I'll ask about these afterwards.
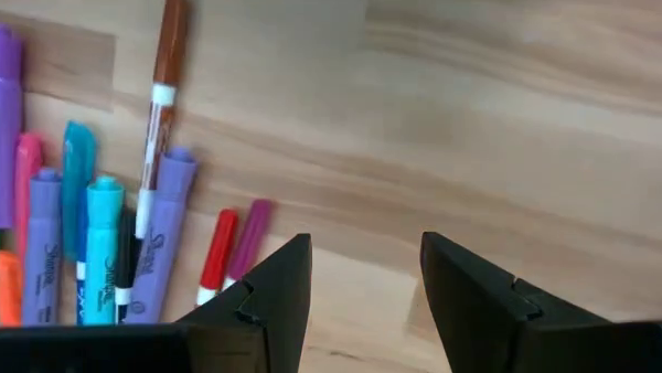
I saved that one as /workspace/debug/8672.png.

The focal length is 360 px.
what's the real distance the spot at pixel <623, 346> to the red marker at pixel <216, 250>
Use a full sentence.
A straight line from the spot at pixel <623, 346> to the red marker at pixel <216, 250> would be 185 mm long.

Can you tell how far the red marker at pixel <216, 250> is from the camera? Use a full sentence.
The distance from the camera to the red marker at pixel <216, 250> is 197 mm.

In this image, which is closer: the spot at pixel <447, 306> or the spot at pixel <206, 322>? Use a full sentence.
Of the spot at pixel <447, 306> and the spot at pixel <206, 322>, the camera is closer to the spot at pixel <206, 322>.

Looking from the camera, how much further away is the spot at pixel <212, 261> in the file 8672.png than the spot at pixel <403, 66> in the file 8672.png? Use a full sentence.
Taking the spot at pixel <403, 66> in the file 8672.png as the reference, the spot at pixel <212, 261> in the file 8672.png is farther away by 34 mm.

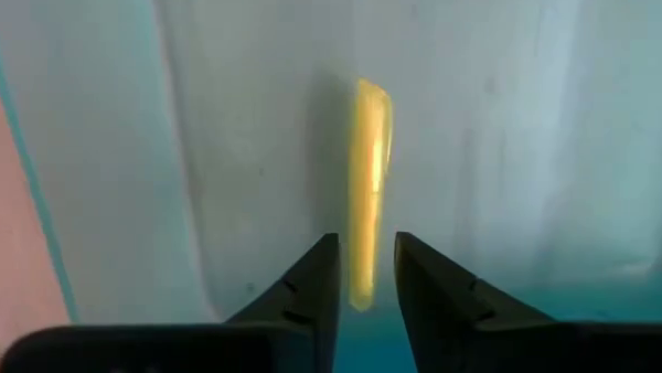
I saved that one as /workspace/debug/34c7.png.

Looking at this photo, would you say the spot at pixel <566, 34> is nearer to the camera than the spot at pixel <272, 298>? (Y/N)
N.

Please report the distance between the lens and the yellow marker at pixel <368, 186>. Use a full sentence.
The yellow marker at pixel <368, 186> sits 131 mm from the camera.

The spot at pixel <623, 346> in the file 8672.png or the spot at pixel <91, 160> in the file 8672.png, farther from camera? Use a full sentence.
Of the spot at pixel <623, 346> in the file 8672.png and the spot at pixel <91, 160> in the file 8672.png, the more remote from the camera is the spot at pixel <91, 160> in the file 8672.png.

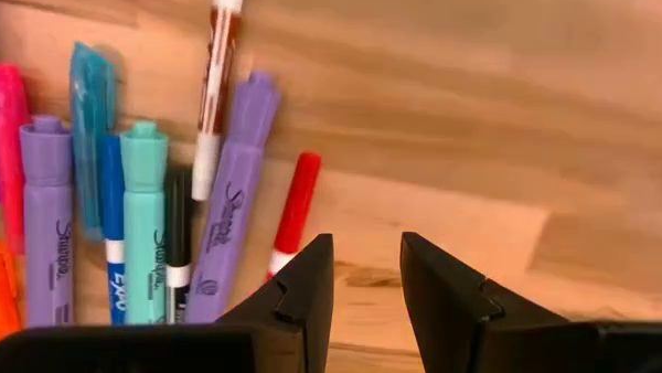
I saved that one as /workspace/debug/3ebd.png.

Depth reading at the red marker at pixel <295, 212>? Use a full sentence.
The red marker at pixel <295, 212> has a depth from the camera of 161 mm.

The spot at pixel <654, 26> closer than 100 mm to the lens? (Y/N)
N.

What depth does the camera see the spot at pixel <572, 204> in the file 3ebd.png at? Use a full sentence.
Relative to the camera, the spot at pixel <572, 204> in the file 3ebd.png sits at a depth of 159 mm.

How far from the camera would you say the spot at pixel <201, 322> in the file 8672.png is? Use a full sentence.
The camera is separated from the spot at pixel <201, 322> in the file 8672.png by 58 mm.

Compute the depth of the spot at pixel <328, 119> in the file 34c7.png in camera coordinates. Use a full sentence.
In camera coordinates, the spot at pixel <328, 119> in the file 34c7.png has a depth of 128 mm.

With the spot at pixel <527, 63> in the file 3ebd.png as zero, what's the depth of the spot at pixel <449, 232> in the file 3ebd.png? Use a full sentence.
The spot at pixel <449, 232> in the file 3ebd.png is farther from the camera than the spot at pixel <527, 63> in the file 3ebd.png by 23 mm.

